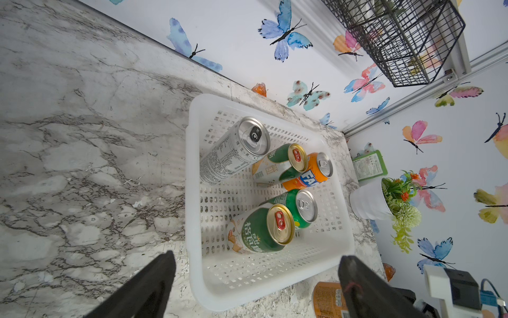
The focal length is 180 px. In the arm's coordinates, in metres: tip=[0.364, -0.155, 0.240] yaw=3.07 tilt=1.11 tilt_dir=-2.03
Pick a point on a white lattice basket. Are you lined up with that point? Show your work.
White lattice basket: pixel (231, 278)
Spot straight below the gripper: (161, 266)
Offset right in the image ≈ 0.074 m
Offset up in the image ≈ -0.013 m
Image right, in the arm's axes = (cos(yaw), sin(yaw)) = (cos(3.07), sin(3.07)) = (-0.997, 0.072)
Image up, in the arm's axes = (-sin(yaw), cos(yaw)) = (-0.072, -0.997)
Move = offset right × image right + offset up × image up = 0.074 × (-0.997, 0.072) + (-0.013) × (-0.072, -0.997) = (-0.073, 0.018) m
Goal = tip + move = (0.364, -0.155) + (-0.073, 0.018) = (0.291, -0.137) m
Distance to move = √((-0.073)² + 0.018²) = 0.075 m
Lined up (within 0.02 m)? 0.075 ≥ 0.02, so no
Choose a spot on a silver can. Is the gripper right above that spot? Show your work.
Silver can: pixel (242, 146)
Spot straight below the gripper: (161, 266)
Offset right in the image ≈ 0.032 m
Offset up in the image ≈ 0.120 m
Image right, in the arm's axes = (cos(yaw), sin(yaw)) = (cos(3.07), sin(3.07)) = (-0.997, 0.072)
Image up, in the arm's axes = (-sin(yaw), cos(yaw)) = (-0.072, -0.997)
Move = offset right × image right + offset up × image up = 0.032 × (-0.997, 0.072) + 0.120 × (-0.072, -0.997) = (-0.041, -0.117) m
Goal = tip + move = (0.364, -0.155) + (-0.041, -0.117) = (0.323, -0.272) m
Distance to move = √((-0.041)² + (-0.117)²) = 0.124 m
Lined up (within 0.02 m)? 0.124 ≥ 0.02, so no
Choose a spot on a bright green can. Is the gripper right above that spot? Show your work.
Bright green can: pixel (297, 199)
Spot straight below the gripper: (161, 266)
Offset right in the image ≈ 0.164 m
Offset up in the image ≈ 0.092 m
Image right, in the arm's axes = (cos(yaw), sin(yaw)) = (cos(3.07), sin(3.07)) = (-0.997, 0.072)
Image up, in the arm's axes = (-sin(yaw), cos(yaw)) = (-0.072, -0.997)
Move = offset right × image right + offset up × image up = 0.164 × (-0.997, 0.072) + 0.092 × (-0.072, -0.997) = (-0.170, -0.080) m
Goal = tip + move = (0.364, -0.155) + (-0.170, -0.080) = (0.194, -0.235) m
Distance to move = √((-0.170)² + (-0.080)²) = 0.188 m
Lined up (within 0.02 m)? 0.188 ≥ 0.02, so no
